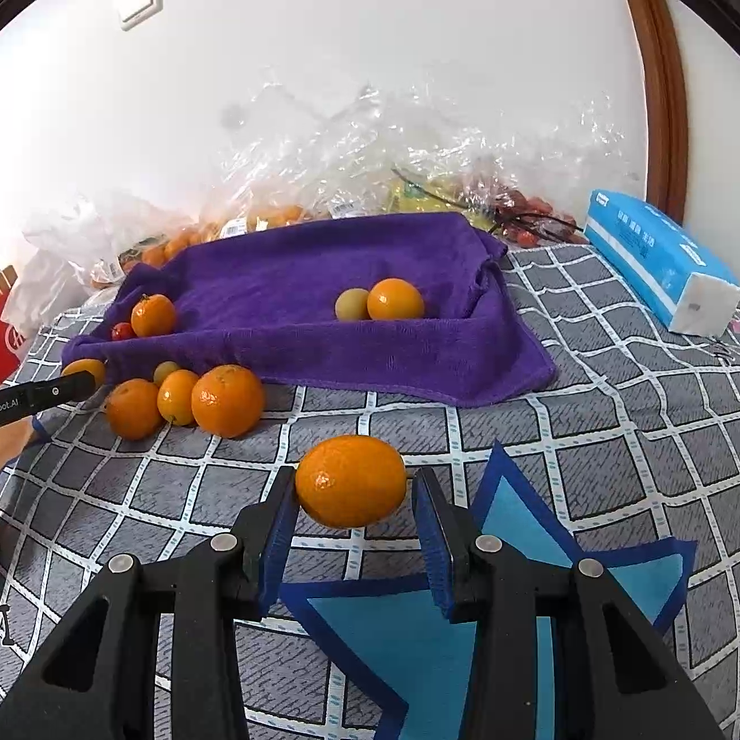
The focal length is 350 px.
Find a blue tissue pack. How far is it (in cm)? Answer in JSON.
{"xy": [623, 224], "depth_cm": 21.0}
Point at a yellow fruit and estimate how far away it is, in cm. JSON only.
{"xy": [173, 399], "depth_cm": 18.7}
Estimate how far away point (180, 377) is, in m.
0.19
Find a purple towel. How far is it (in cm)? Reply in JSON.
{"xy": [253, 299], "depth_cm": 29.8}
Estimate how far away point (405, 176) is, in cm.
34.9
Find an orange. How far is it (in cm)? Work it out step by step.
Location: (350, 481)
Edge pixels: (295, 481), (406, 481)
Size in the image = 406 - 295 = 111 px
Actual size: about 3.5 cm
Depth = focal length * actual size / size in the image = 350 * 3.5 / 111 = 11.0 cm
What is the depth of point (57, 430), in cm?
20.9
